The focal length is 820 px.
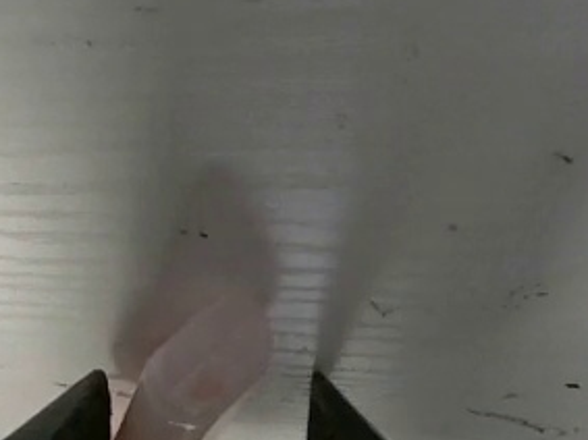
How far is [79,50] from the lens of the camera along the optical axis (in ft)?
0.311

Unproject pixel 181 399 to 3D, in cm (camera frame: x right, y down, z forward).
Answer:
(-1.9, 3.0, 13.2)

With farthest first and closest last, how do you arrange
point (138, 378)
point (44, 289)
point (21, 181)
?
point (138, 378) → point (44, 289) → point (21, 181)

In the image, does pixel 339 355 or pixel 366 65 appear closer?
pixel 366 65

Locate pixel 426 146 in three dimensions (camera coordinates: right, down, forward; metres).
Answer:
(0.016, -0.009, 0.101)

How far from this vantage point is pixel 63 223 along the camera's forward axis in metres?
0.119

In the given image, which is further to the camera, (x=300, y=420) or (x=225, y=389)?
(x=300, y=420)

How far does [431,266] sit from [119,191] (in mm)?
45

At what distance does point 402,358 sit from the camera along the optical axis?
138mm

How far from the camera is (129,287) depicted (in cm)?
13.0

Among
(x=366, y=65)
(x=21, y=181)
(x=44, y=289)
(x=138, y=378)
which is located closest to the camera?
(x=366, y=65)

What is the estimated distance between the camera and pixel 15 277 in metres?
0.132

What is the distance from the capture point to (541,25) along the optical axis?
0.284 ft

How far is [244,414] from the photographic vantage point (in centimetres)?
16.1

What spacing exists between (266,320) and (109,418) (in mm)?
33

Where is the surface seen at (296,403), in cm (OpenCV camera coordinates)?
(0.0, 3.5, 15.4)

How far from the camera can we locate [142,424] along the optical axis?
13.8 centimetres

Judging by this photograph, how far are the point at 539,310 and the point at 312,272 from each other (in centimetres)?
3.4

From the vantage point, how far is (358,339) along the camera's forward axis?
0.441 ft

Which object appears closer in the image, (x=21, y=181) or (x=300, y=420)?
(x=21, y=181)

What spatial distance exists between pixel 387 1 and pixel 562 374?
7.8 centimetres

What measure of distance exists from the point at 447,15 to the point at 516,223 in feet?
0.111
